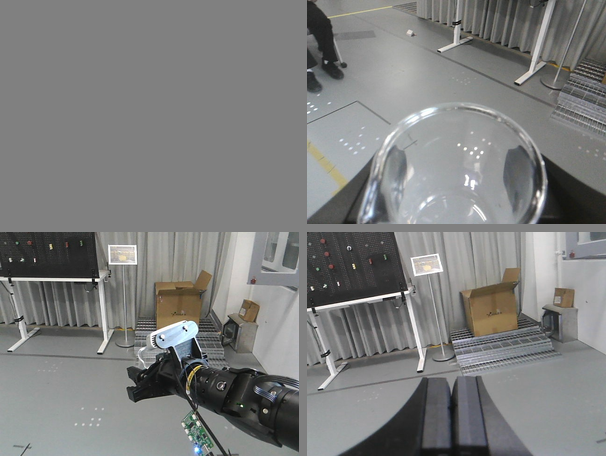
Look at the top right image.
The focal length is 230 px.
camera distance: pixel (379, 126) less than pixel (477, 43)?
Yes.

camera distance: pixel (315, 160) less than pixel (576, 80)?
Yes.

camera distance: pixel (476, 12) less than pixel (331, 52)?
No.

